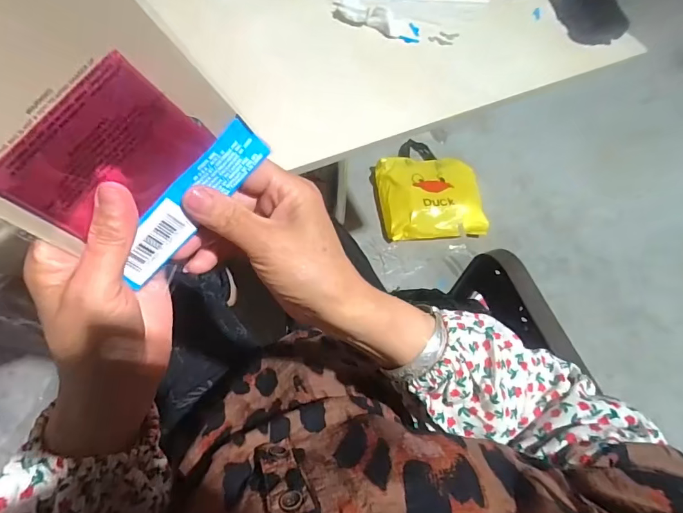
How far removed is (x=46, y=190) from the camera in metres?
0.196

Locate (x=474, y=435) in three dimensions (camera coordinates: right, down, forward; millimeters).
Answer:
(97, 130, 298)

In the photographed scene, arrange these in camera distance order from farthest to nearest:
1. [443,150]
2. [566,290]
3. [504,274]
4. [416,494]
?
[443,150]
[566,290]
[504,274]
[416,494]

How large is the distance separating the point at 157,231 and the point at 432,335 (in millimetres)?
189

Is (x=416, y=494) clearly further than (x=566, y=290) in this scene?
No

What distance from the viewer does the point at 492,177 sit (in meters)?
1.508

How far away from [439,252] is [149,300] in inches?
44.93

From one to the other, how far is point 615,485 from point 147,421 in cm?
27.3

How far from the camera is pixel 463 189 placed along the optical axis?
133.3 cm

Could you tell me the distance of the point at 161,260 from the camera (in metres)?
0.245

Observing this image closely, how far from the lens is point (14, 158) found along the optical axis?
183 mm

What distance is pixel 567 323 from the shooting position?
1.310 metres

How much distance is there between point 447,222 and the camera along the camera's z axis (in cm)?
126.7

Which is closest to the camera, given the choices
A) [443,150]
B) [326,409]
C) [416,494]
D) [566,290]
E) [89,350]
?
[89,350]

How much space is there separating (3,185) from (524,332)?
51.0 cm

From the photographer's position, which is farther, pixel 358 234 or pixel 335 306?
pixel 358 234

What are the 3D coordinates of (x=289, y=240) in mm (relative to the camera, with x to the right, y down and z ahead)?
(-29, -9, 238)

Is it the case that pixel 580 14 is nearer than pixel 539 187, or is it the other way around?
pixel 580 14

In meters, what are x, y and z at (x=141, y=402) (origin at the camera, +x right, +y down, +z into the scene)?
(-0.119, 0.087, 0.250)

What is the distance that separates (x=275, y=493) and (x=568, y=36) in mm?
621

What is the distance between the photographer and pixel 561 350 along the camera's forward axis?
0.469m

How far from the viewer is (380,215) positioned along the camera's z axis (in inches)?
53.54

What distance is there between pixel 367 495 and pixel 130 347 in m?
0.149
